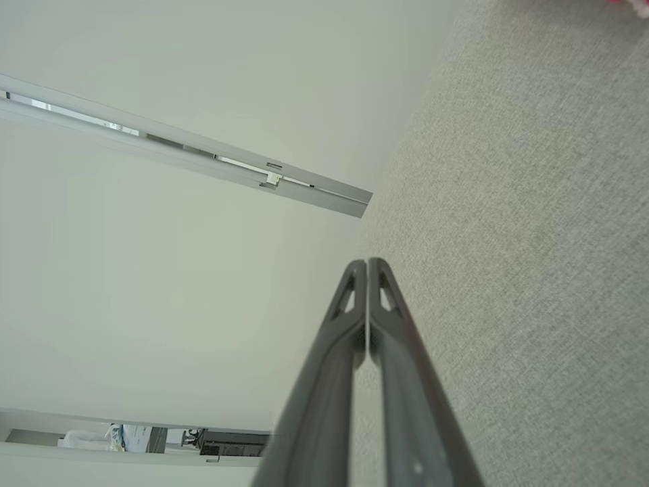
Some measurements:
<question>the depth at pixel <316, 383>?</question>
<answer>approx. 6.6 centimetres</answer>
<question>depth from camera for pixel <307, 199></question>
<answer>approx. 79.8 centimetres</answer>
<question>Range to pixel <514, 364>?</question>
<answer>approx. 15.6 centimetres</answer>
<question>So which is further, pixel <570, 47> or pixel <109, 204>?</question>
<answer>pixel <109, 204></answer>
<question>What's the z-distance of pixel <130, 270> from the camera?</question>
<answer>approx. 88.2 centimetres</answer>
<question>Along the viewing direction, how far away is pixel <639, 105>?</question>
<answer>approx. 12.5 centimetres</answer>
